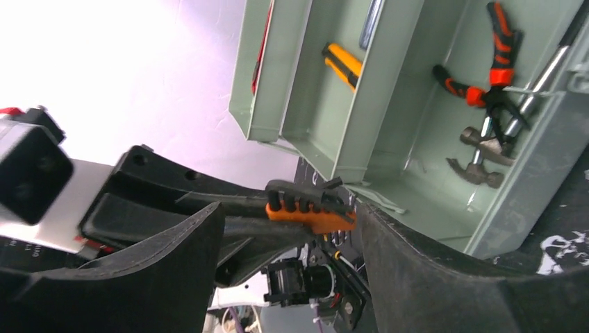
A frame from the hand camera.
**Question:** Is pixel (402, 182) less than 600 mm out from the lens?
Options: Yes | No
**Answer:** Yes

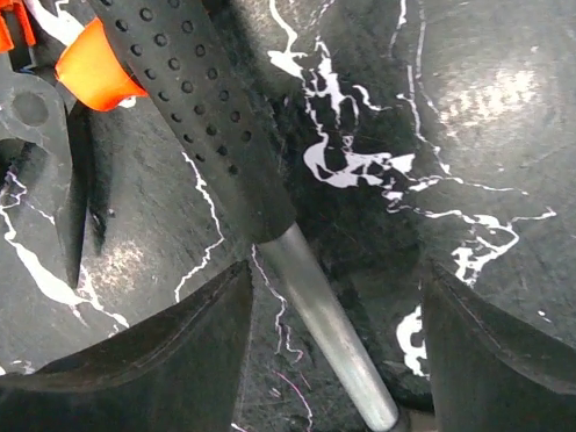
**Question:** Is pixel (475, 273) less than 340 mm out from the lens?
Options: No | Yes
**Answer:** Yes

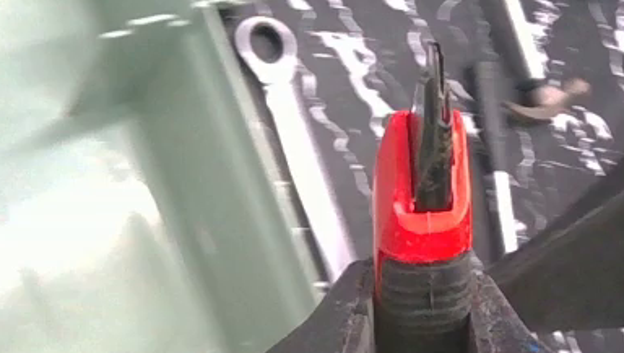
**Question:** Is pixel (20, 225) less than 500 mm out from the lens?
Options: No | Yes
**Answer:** Yes

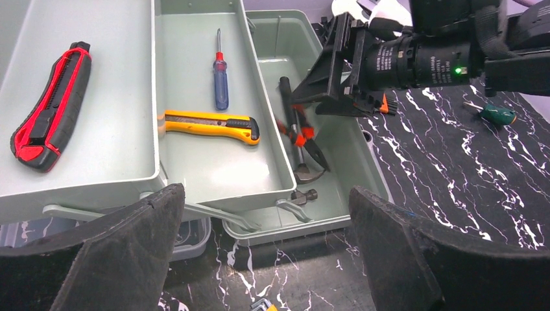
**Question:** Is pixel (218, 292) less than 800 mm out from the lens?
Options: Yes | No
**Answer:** Yes

